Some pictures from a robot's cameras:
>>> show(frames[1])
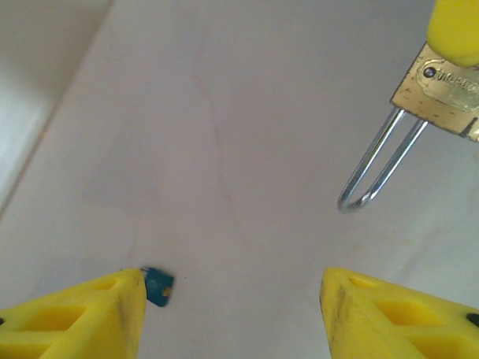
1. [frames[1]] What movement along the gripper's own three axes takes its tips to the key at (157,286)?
The key at (157,286) is 5.8 cm to the left, 12.1 cm down and 11.4 cm forward.
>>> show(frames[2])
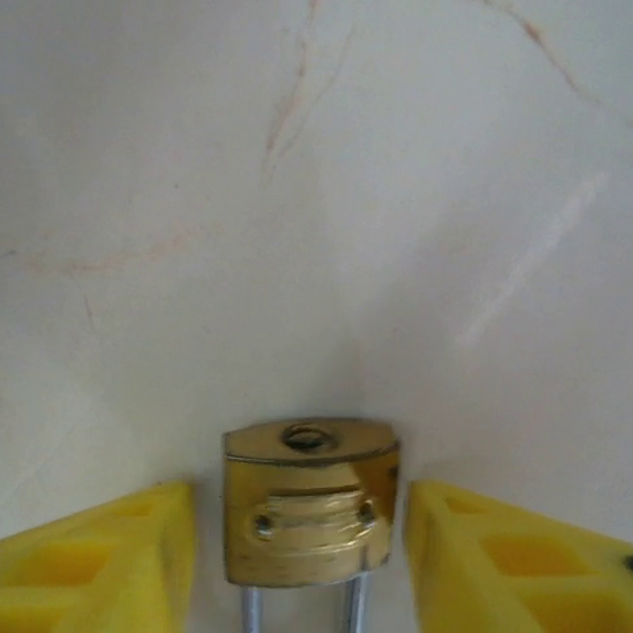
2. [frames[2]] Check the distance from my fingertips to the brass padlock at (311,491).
My estimate: 1.4 cm.
